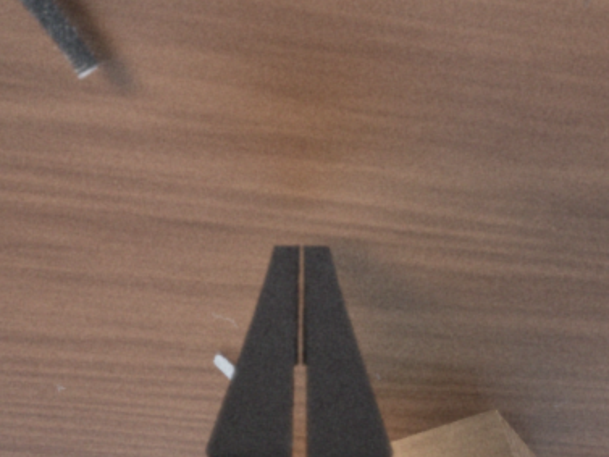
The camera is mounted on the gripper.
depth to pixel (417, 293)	137 mm
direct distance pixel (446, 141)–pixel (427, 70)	19 mm
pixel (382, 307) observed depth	141 mm
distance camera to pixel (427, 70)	91 mm
